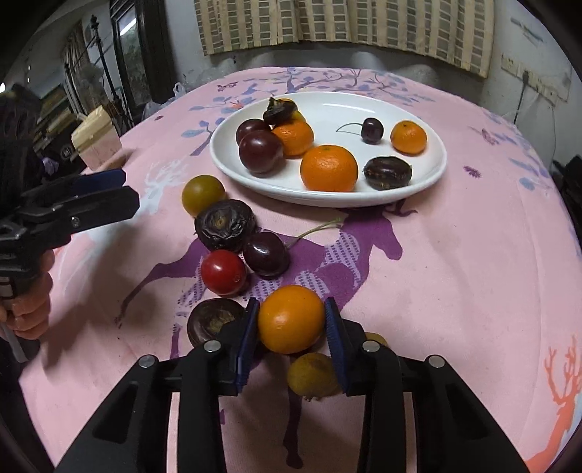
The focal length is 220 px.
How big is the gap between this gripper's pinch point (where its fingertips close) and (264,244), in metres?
0.044

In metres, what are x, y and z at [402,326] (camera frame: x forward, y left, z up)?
(0.120, -0.067, -0.048)

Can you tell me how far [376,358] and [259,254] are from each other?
0.093m

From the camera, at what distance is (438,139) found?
0.623ft

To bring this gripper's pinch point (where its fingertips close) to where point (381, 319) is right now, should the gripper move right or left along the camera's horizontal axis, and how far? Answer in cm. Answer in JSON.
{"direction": "right", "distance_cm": 5.3}

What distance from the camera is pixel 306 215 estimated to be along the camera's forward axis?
0.173 m

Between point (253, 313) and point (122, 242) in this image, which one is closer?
point (253, 313)

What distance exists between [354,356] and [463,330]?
0.316ft

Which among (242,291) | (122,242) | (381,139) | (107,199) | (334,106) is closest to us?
(107,199)

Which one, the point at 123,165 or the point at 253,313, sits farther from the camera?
the point at 123,165

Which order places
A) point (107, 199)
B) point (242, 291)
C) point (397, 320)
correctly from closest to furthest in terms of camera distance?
point (107, 199) → point (397, 320) → point (242, 291)

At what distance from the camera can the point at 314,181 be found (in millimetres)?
161

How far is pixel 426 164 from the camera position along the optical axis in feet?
0.625

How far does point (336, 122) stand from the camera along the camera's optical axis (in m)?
0.268

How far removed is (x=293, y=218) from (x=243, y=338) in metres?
0.109

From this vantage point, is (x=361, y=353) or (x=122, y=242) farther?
(x=122, y=242)

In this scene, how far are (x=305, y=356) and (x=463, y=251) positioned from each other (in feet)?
0.469

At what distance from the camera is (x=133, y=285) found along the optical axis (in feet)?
0.513

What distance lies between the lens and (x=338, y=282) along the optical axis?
0.468ft

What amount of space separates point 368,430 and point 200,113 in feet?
1.621

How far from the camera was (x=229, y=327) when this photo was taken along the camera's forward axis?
9.3 centimetres

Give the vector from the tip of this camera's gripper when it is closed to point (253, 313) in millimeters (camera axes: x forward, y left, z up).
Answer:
(-24, 20, 5)

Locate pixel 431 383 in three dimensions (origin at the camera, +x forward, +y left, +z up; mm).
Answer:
(54, -47, -46)

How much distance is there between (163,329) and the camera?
133 mm

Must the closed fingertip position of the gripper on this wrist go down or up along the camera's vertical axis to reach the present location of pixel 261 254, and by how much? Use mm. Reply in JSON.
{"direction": "up", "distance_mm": 32}

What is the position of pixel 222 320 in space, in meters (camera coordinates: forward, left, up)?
(0.115, 0.039, -0.040)

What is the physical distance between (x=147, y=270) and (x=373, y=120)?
0.282 metres
